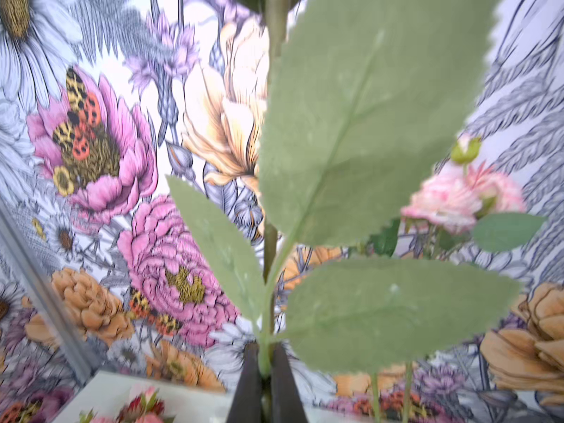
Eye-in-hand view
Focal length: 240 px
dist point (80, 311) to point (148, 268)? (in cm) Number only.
33.8
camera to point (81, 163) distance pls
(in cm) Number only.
46.1
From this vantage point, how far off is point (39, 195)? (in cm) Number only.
51.6
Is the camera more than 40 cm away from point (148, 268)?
Yep
